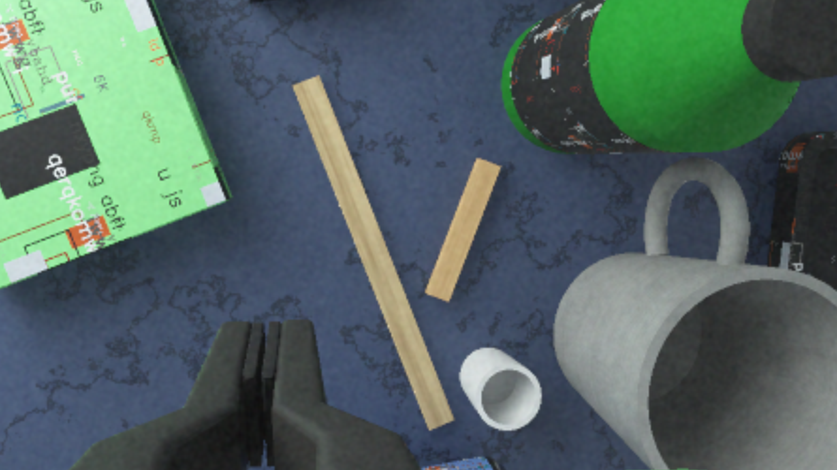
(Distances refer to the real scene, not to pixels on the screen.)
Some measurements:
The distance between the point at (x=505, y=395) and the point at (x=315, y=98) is 17.2 cm.
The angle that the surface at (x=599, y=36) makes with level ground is 90°.
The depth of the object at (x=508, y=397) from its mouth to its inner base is 2.6 cm.
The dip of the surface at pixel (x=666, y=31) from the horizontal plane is 59°.
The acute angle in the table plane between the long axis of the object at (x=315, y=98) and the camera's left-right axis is 69°.
